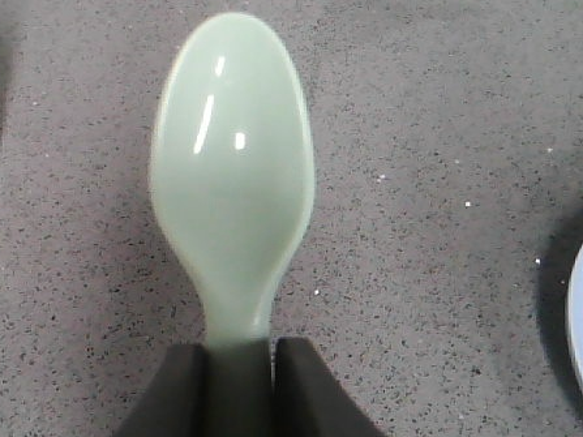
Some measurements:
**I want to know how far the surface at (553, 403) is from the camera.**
It's about 376 mm away.

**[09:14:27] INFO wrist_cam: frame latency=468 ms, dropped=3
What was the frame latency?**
The frame latency was 468 ms.

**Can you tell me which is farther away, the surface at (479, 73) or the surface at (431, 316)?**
My answer is the surface at (479, 73).

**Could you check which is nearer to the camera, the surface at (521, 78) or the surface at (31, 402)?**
The surface at (31, 402) is nearer.

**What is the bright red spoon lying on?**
The spoon is actually pale green, and it's over a grey speckled surface.

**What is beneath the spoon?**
a grey speckled surface

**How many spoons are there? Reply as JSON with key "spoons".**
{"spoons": 1}

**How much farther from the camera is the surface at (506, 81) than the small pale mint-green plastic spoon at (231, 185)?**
Roughly 355 mm farther from the camera.

